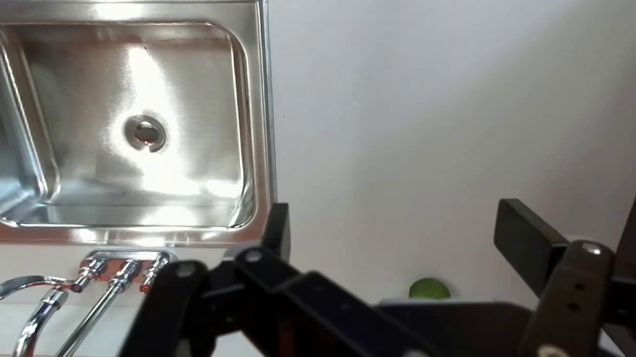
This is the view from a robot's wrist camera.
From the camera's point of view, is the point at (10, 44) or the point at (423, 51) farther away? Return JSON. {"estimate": "point at (10, 44)"}
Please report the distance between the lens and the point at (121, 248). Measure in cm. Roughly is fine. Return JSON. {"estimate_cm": 62}
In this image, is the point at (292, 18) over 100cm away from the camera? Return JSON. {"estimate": false}
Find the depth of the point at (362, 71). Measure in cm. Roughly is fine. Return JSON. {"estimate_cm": 50}
